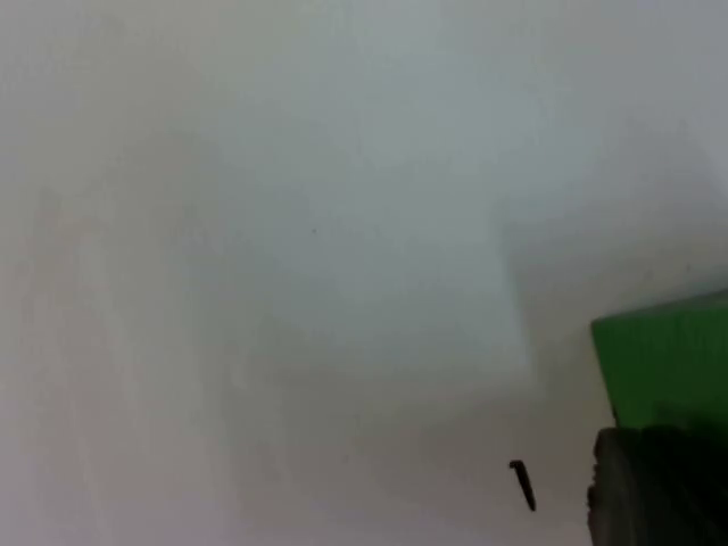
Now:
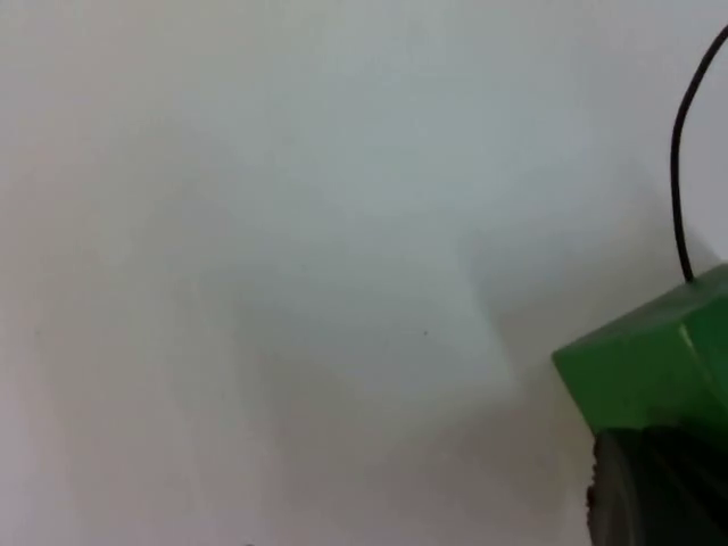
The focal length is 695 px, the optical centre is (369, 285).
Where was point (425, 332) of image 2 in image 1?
[683, 268]
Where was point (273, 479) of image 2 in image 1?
[533, 400]
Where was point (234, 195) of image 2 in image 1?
[501, 109]
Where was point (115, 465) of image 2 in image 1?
[383, 372]
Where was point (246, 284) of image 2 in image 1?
[509, 203]
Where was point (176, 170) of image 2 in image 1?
[444, 77]
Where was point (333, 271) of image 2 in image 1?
[595, 197]
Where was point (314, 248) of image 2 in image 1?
[577, 172]
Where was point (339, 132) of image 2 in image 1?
[606, 53]
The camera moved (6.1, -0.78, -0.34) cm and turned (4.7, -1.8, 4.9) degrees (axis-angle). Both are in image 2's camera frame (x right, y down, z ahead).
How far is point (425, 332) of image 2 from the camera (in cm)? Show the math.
Same point in image 1: (683, 268)
Lens distortion: small
With the camera's turn undone = (683, 268) rotated by (-4.7, 1.8, -4.9) degrees = (709, 297)
Shift in x = 709 − 425 = 284 px
Pixels from centre = 709 − 369 = 340 px
Depth = (focal length × move right − pixels from centre × move ahead) / shift = (695 × 6.1 − 340 × (-0.34)) / 284 = (4239.5 − (-115.6)) / 284 = 4355.1 / 284 = 15.3 cm
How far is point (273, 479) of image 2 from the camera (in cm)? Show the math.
Same point in image 1: (533, 400)
Lens distortion: small
With the camera's turn undone = (533, 400) rotated by (-4.7, 1.8, -4.9) degrees = (571, 445)
Shift in x = 571 − 273 = 298 px
Pixels from centre = 571 − 369 = 202 px
Depth = (focal length × move right − pixels from centre × move ahead) / shift = (695 × 6.1 − 202 × (-0.34)) / 298 = (4239.5 − (-68.68)) / 298 = 4308.18 / 298 = 14.5 cm
